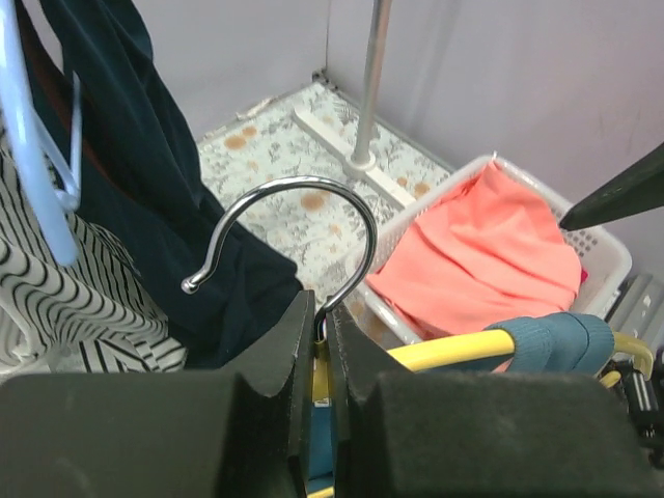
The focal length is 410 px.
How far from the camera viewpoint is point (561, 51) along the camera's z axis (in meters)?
0.56

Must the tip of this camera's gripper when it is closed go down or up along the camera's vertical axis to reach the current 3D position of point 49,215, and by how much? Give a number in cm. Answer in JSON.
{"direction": "up", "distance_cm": 3.5}

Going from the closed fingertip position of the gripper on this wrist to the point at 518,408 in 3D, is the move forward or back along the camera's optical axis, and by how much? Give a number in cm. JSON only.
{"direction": "back", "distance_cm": 11.7}

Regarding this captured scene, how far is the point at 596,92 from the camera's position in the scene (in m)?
0.56

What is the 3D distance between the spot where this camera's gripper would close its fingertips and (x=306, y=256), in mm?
501

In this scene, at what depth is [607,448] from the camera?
3.0 cm

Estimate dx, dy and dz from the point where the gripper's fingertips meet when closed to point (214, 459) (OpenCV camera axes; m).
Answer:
(-0.009, 0.001, -0.113)

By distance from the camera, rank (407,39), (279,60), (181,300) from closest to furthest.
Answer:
(181,300) → (407,39) → (279,60)

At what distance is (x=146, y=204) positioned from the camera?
1.183ft

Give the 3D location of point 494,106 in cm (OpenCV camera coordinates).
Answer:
(29.0, -24.9, 68.7)

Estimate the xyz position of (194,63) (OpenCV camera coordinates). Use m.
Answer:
(-0.222, -0.325, 0.694)

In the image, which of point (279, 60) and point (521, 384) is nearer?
point (521, 384)

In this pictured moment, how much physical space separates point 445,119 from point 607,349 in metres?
0.67

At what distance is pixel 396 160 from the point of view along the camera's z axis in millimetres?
781

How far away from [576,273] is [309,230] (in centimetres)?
40.1

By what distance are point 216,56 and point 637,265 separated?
80.7cm

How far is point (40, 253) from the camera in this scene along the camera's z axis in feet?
0.94

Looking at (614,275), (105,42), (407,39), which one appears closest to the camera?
(105,42)

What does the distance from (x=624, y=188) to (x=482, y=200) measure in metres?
0.47

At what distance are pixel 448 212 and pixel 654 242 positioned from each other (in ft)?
1.09

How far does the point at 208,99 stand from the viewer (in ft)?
2.50

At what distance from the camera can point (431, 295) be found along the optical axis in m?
0.51

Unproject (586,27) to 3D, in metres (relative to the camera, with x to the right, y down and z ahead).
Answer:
(0.346, -0.296, 0.528)

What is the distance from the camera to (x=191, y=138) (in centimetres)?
54.7

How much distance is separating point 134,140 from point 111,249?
13.3cm

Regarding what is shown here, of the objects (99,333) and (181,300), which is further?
(99,333)

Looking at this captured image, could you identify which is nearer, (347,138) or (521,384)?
(521,384)
